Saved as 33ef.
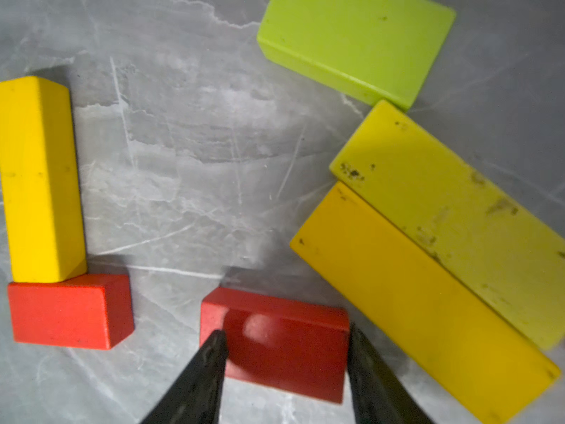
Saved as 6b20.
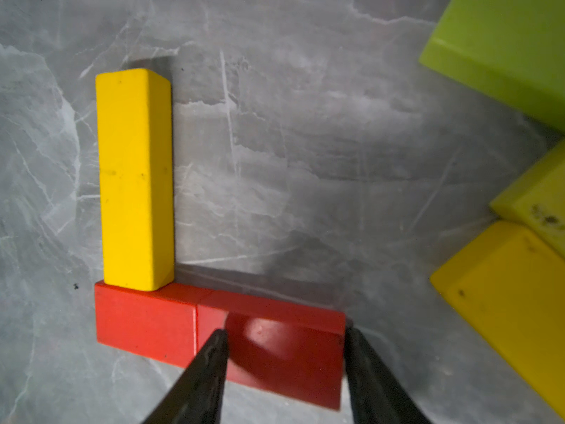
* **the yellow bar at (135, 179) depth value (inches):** 4
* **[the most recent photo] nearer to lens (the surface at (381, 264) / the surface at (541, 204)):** surface at (541, 204)
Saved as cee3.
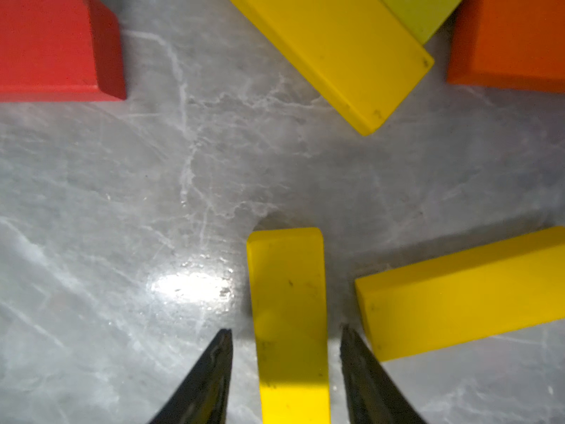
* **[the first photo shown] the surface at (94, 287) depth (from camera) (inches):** 4
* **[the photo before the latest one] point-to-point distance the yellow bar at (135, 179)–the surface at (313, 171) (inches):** 3
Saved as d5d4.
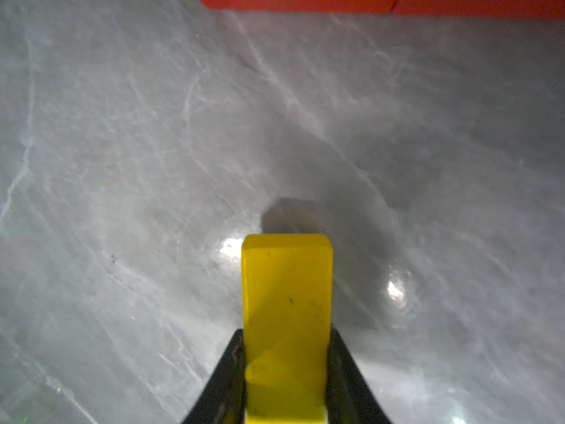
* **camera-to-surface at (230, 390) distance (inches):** 3
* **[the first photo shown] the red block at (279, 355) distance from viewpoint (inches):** 4
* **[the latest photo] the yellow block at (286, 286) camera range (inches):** 3
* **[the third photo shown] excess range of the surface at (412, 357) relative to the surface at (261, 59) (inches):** 1
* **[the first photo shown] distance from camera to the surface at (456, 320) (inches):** 3
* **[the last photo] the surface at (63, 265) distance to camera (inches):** 5
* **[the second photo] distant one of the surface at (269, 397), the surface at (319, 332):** surface at (269, 397)
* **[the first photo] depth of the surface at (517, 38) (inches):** 3
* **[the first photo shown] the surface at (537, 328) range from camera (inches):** 3
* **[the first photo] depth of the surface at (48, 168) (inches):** 4
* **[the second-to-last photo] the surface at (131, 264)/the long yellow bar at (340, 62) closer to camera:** long yellow bar at (340, 62)
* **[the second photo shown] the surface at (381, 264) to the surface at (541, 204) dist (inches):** 2
